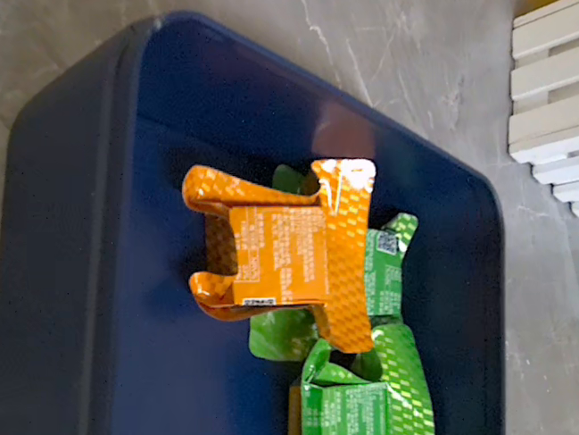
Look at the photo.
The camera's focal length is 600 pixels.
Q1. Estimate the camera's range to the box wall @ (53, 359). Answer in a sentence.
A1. Seen from the camera, the box wall @ (53, 359) lies at a depth of 12.6 cm.

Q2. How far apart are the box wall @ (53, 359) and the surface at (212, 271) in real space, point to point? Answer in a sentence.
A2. The direct distance between the box wall @ (53, 359) and the surface at (212, 271) works out to 9.0 cm.

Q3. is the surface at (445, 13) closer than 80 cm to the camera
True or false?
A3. True.

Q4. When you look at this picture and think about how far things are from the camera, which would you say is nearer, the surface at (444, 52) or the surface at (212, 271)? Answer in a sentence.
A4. Of the surface at (444, 52) and the surface at (212, 271), the camera is closer to the surface at (212, 271).

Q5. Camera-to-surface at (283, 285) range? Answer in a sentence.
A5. From the viewpoint of this photo, the surface at (283, 285) is 20.8 cm away.

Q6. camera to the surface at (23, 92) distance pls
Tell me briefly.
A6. The surface at (23, 92) is at a depth of 17.2 cm.

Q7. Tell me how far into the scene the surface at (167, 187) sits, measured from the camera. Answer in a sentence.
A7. In this image, the depth of the surface at (167, 187) is roughly 20.7 cm.

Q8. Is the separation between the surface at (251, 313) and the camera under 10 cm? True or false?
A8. False.

